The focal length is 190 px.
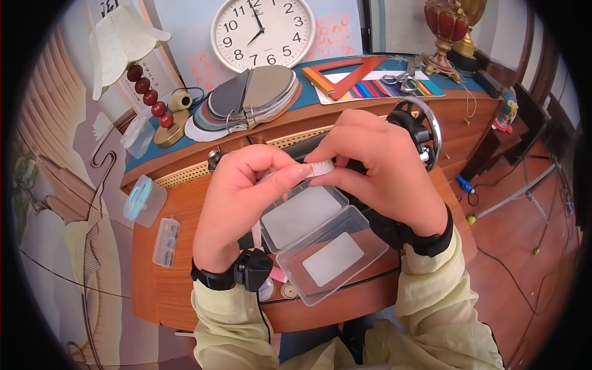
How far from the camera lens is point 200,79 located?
0.52 metres

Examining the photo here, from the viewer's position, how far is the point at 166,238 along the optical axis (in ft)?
1.28

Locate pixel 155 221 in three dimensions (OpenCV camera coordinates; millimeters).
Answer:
(-443, 113, 441)

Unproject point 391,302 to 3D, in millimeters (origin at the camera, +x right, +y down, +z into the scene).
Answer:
(168, 219, 272)

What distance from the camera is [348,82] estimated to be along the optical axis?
43.3cm

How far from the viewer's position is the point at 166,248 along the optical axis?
37.6 cm

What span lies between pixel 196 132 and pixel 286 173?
0.40 meters

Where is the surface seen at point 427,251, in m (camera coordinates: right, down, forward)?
(0.127, 0.067, 0.151)

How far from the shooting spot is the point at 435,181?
37.2cm

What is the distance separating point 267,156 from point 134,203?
510 mm

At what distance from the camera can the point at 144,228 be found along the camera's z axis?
1.434 ft

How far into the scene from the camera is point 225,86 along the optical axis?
0.46 metres

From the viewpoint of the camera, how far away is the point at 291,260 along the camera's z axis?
34.7 cm

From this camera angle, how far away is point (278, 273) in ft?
1.11
